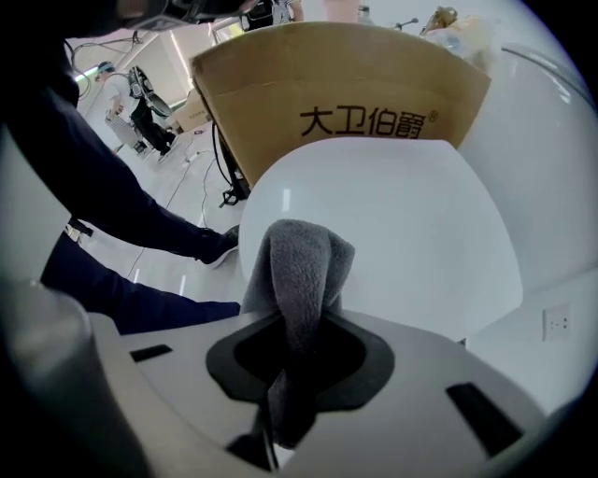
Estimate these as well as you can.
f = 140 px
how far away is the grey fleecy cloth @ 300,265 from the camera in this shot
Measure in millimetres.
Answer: Around 96mm
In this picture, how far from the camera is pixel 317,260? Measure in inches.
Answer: Around 3.9in
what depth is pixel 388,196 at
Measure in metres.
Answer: Around 0.180m
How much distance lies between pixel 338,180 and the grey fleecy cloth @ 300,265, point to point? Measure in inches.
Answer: Around 6.4in
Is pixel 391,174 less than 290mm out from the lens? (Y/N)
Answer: Y
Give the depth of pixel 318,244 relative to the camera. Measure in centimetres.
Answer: Around 10.3cm
